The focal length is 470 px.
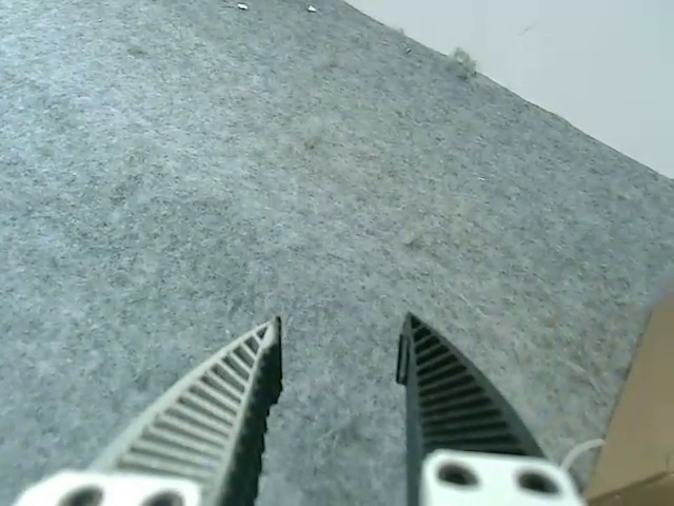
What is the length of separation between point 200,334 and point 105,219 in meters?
0.076

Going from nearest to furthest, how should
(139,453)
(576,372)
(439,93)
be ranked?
(139,453), (576,372), (439,93)

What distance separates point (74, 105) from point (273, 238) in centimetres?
13.9

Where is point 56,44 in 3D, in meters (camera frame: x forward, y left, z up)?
(0.294, 0.172, 0.132)

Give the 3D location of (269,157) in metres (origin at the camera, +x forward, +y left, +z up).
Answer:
(0.274, 0.038, 0.058)

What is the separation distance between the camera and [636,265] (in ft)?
0.924

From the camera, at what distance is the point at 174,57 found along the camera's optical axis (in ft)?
1.019

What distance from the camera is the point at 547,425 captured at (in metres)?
0.210

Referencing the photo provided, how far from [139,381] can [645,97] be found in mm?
376

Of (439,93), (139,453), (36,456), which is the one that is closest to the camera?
(139,453)

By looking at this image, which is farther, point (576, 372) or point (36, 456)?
point (576, 372)

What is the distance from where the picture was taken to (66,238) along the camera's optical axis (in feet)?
0.712

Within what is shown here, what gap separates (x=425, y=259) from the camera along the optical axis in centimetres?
25.2

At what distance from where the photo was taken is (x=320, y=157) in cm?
28.2

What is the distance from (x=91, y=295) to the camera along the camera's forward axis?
0.667 ft

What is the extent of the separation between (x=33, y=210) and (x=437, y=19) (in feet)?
1.066

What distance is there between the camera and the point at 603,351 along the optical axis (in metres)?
0.239

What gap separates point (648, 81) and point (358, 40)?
0.211 m

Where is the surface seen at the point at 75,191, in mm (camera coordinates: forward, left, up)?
(233, 127, 33)

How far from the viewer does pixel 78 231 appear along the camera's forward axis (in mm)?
220

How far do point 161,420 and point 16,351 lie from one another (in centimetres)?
13.0
